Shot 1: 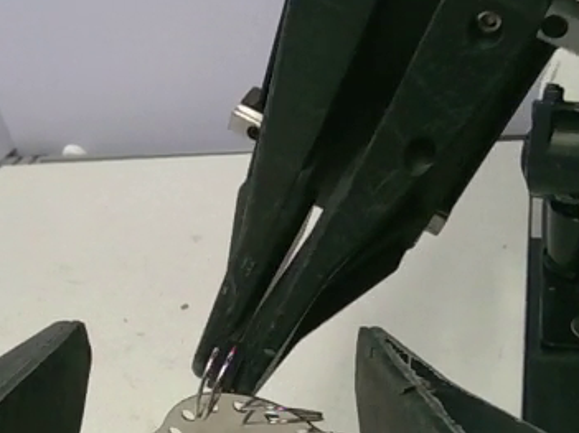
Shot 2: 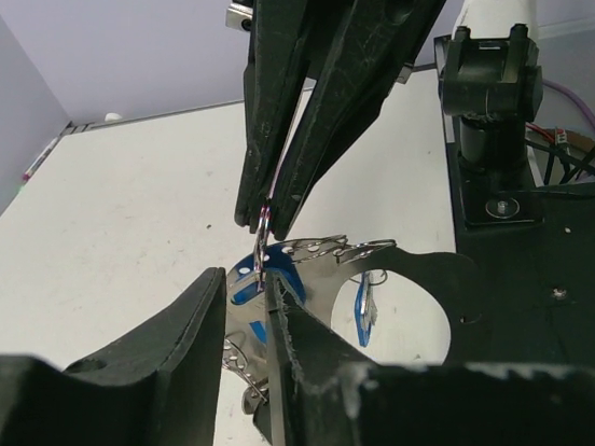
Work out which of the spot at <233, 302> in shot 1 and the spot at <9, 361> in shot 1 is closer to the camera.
the spot at <9, 361> in shot 1

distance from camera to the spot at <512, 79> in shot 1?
19 cm

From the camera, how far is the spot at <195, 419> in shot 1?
20 cm

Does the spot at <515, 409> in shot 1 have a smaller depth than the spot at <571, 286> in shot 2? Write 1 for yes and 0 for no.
0

